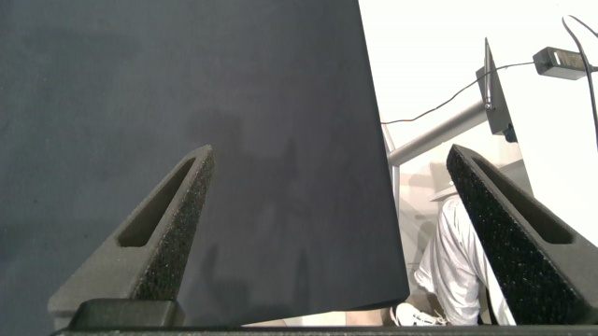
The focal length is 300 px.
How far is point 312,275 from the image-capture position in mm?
361

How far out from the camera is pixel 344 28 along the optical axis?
0.487 m

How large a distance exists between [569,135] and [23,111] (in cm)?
86.7

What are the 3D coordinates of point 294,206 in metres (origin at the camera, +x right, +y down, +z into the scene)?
(-0.011, 0.048, 0.379)

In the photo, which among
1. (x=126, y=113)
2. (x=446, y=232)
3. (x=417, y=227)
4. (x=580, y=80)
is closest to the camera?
(x=126, y=113)

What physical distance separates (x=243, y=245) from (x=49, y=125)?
0.810ft

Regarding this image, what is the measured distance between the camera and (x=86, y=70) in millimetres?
354

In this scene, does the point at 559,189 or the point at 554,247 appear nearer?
the point at 554,247

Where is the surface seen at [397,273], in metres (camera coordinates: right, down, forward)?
(0.122, 0.137, 0.391)

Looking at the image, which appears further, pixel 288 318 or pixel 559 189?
pixel 559 189

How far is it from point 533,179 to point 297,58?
0.464 metres

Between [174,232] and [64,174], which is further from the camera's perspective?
[64,174]

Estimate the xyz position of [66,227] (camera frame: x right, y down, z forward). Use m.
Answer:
(-0.239, 0.059, 0.304)

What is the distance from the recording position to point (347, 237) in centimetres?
38.7

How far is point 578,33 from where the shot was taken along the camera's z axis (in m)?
0.702

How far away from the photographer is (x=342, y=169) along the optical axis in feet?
1.356

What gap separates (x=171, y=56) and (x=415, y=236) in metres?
1.139

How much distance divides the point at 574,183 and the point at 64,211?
30.88 inches

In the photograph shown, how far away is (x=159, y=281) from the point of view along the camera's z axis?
76mm

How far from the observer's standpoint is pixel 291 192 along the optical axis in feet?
1.257

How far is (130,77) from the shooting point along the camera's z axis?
0.366m

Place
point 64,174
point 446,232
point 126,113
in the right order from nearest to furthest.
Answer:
point 64,174
point 126,113
point 446,232

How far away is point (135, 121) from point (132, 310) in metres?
0.344
